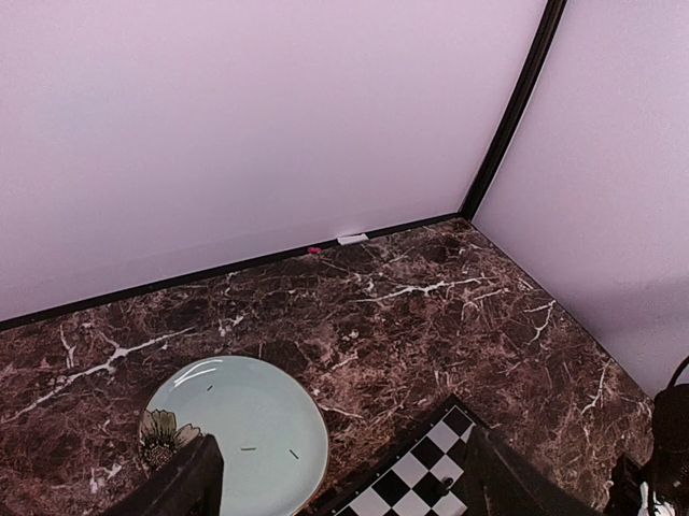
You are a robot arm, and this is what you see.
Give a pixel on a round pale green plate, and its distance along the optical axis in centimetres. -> 248,430, 35.6cm
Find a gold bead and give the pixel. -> I don't see the gold bead anywhere in the frame.
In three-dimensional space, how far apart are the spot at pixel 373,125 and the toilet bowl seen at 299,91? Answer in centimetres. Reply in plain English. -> I can't find the toilet bowl in this picture.
